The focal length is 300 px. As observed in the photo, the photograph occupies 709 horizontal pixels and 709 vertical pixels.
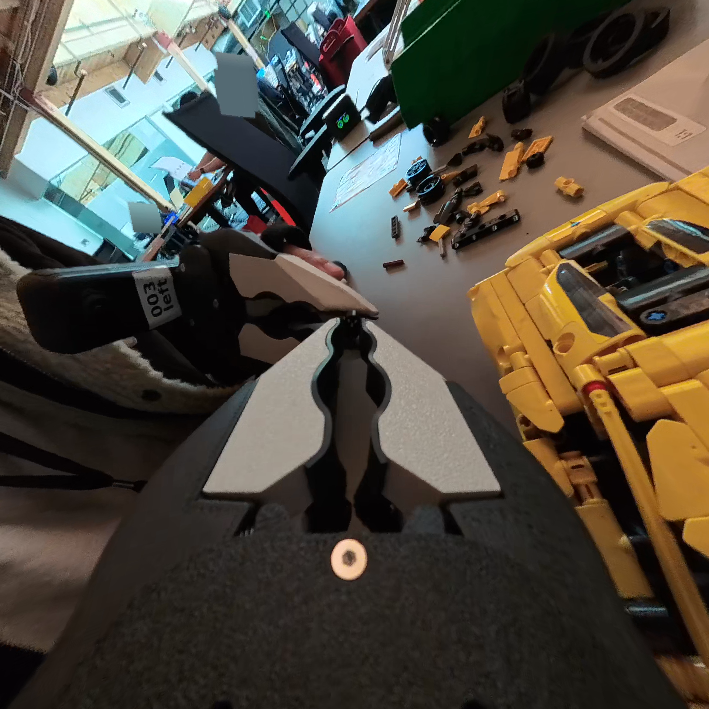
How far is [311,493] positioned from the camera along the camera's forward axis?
7.1 cm

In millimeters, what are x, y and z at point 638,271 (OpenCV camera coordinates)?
(120, -35, 126)

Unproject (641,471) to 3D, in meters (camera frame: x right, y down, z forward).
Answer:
(0.075, 0.030, 0.077)

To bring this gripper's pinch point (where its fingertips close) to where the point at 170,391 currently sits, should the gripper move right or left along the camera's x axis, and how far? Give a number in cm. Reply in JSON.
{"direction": "left", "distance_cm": 16.6}

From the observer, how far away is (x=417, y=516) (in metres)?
0.06

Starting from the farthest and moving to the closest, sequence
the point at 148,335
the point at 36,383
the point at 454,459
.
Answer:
the point at 148,335 > the point at 36,383 > the point at 454,459

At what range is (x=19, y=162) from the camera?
4.47 meters

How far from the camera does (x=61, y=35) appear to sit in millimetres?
3624

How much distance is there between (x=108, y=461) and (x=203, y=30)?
24.869 ft

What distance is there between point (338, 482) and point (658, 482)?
0.17 meters

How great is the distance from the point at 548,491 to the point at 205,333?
8.69 inches

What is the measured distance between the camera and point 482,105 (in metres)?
0.38

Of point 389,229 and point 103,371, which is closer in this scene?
point 103,371

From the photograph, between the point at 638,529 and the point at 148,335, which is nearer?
the point at 638,529

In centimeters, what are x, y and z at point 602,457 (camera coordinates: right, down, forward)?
(8.6, 3.6, 10.4)

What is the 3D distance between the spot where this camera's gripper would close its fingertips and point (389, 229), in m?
0.26

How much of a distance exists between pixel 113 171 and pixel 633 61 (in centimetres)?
657.3

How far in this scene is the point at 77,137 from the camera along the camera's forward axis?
435.4 centimetres

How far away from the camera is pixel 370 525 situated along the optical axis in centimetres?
18.3

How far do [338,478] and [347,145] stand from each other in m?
0.72

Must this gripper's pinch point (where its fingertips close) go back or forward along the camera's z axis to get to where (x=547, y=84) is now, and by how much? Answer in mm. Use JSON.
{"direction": "forward", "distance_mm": 146}

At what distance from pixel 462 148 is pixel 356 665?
44.6 centimetres

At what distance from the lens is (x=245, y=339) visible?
0.20 m

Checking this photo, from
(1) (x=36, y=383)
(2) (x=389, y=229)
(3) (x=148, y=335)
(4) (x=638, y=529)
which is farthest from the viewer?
(2) (x=389, y=229)

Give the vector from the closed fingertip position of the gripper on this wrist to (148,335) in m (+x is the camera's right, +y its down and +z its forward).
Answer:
(-0.214, -0.004, 0.158)

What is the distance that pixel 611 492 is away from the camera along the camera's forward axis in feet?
0.33

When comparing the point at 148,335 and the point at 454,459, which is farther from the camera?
the point at 148,335
